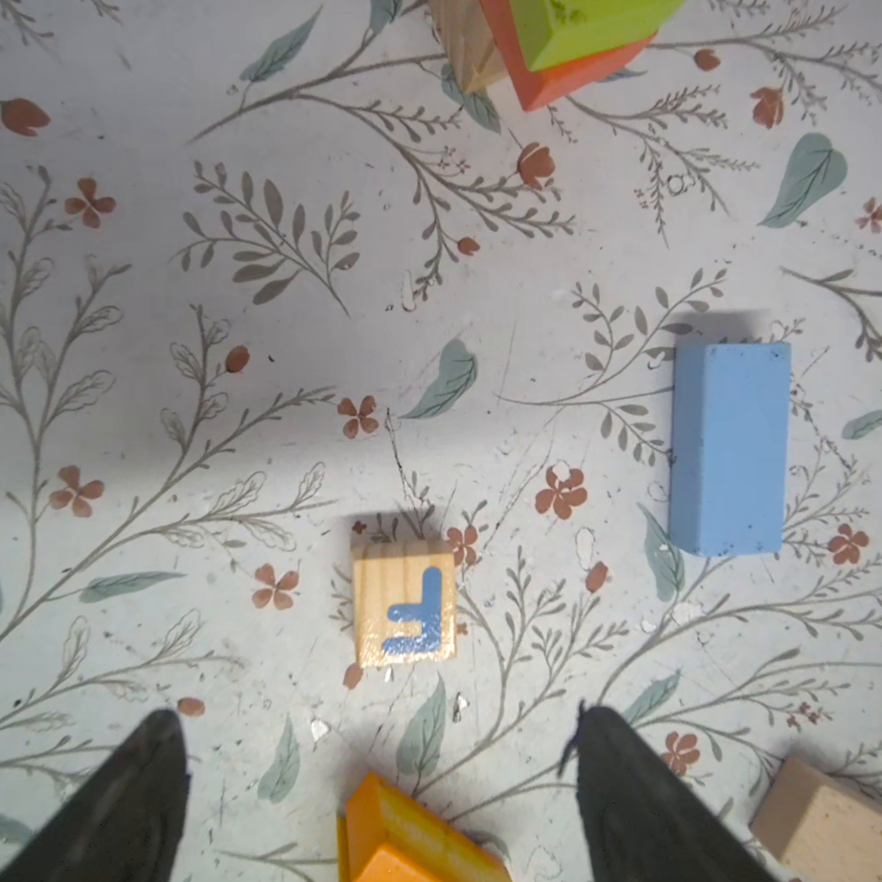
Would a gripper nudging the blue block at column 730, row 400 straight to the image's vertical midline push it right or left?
Left
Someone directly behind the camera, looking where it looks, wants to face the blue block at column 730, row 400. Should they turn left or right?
Right
